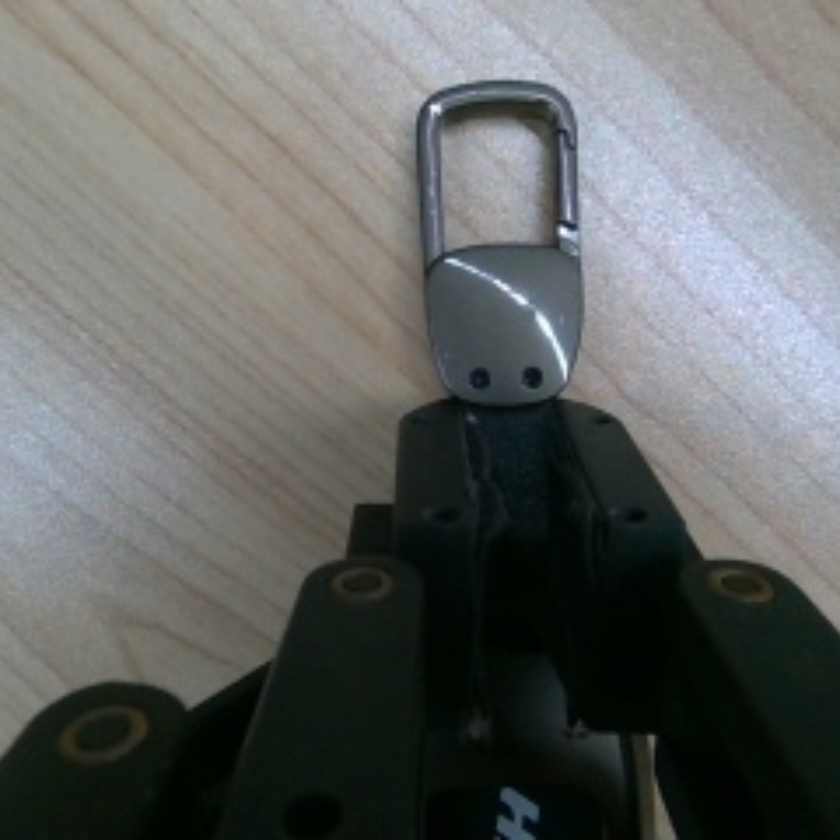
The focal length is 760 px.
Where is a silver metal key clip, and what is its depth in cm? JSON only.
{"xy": [505, 299], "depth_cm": 8.6}
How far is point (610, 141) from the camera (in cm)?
10.6
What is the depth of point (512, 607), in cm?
8.8
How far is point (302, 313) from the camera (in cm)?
10.8
